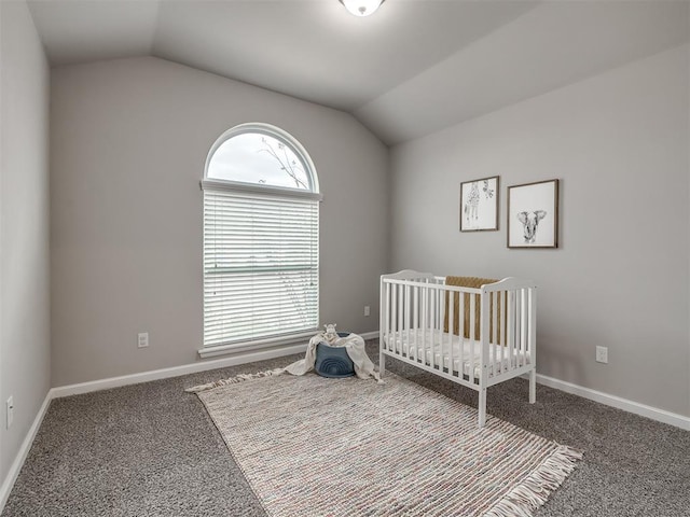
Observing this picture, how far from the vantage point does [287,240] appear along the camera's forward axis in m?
3.38

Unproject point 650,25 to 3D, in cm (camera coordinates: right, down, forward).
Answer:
(172, -132, 196)

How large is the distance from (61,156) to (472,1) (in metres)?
2.82

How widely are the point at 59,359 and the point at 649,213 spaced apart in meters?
3.97

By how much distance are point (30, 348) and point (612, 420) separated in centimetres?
336

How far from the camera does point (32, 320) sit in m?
1.94

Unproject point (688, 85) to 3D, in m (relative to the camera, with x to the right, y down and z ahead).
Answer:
(1.95, -0.98, 1.98)

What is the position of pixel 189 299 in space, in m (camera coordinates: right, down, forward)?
(-1.28, 0.34, 2.87)

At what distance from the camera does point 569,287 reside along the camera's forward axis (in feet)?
8.27

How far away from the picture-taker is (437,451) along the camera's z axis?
5.77ft

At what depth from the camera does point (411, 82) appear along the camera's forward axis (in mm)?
3018

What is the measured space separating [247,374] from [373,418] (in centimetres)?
122

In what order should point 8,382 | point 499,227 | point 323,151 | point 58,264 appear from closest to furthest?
point 8,382 → point 58,264 → point 499,227 → point 323,151

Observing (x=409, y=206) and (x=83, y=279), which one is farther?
(x=409, y=206)

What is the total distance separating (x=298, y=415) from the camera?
214 centimetres

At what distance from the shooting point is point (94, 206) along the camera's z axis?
2486 millimetres

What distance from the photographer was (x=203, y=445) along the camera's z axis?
5.98 ft

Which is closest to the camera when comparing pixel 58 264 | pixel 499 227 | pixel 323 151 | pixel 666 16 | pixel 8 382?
pixel 8 382

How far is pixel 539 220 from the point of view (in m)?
2.66

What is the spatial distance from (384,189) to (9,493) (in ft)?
11.9

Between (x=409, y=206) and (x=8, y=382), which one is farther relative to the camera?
(x=409, y=206)

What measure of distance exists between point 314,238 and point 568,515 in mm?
2764

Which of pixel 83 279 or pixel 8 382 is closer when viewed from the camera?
pixel 8 382
